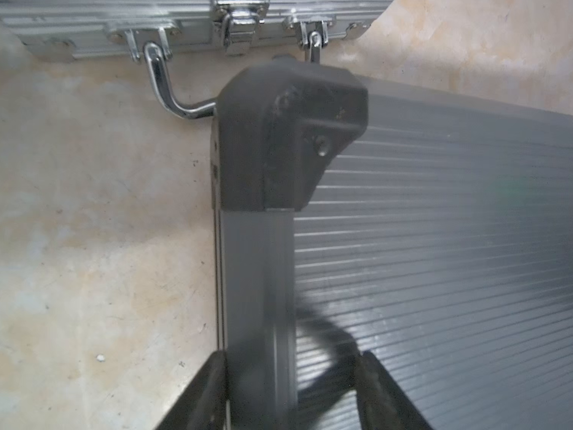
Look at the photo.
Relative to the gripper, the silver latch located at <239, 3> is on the left.
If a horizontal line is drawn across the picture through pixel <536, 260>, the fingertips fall below it.
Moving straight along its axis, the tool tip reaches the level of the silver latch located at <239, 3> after 9 cm.
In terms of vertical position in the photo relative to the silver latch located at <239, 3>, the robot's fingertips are further down.
